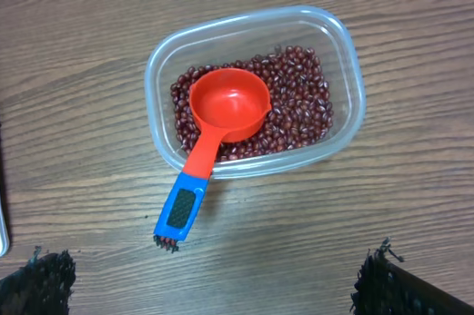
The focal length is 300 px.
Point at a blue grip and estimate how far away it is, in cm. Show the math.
Position in the image: (189, 187)
Endpoints: (169, 237), (193, 177)
Apparent size = sqrt((193 - 169)^2 + (237 - 177)^2) = 65 px
Actual size: about 4.3 cm
Distance from the camera = focal length * actual size / apparent size = 300 * 4.3 / 65 = 19.8 cm
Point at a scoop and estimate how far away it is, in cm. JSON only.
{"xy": [230, 104], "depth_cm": 26.1}
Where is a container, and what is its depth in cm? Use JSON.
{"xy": [230, 39], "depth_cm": 23.6}
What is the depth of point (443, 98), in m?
0.276
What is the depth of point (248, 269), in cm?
27.8
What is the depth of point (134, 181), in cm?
29.3
